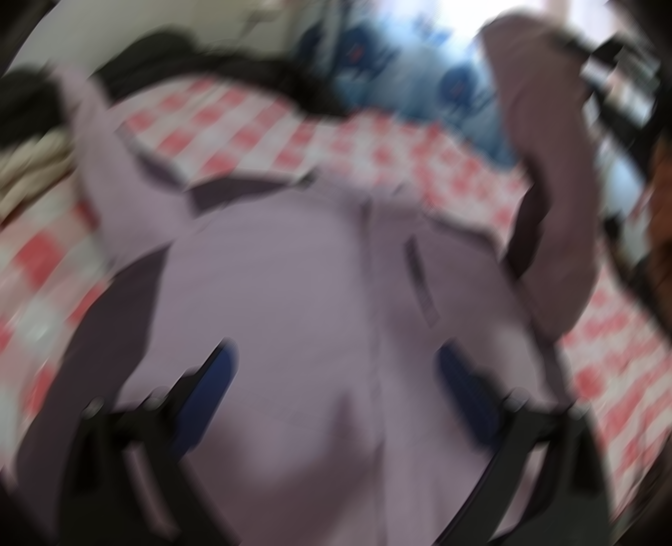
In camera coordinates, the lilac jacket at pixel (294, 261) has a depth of 0.27 m.
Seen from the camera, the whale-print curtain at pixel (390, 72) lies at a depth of 0.70 m.
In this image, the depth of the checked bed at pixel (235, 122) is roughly 0.47 m.
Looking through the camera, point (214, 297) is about 0.21 m away.
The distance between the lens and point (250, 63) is 0.52 m.
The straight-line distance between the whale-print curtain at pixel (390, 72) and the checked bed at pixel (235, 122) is 0.62 m.
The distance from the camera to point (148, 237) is 0.22 m.
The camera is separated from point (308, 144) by 0.55 m.
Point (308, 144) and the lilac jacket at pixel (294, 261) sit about 0.40 m from each other.
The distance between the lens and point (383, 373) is 0.19 m.
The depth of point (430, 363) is 0.21 m.
